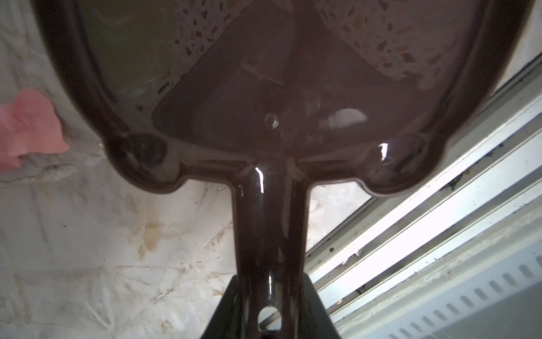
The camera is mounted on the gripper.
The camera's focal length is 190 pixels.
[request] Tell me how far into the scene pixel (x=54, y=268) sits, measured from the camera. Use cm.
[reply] approximately 17.2 cm
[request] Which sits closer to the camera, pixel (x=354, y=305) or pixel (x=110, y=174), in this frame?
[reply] pixel (x=110, y=174)
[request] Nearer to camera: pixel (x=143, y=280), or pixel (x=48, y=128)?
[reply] pixel (x=48, y=128)
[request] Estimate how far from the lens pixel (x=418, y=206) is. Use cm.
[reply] approximately 12.9 cm
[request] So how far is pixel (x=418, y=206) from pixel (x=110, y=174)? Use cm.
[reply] approximately 21.3 cm
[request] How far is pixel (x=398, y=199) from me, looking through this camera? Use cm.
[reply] approximately 13.0 cm
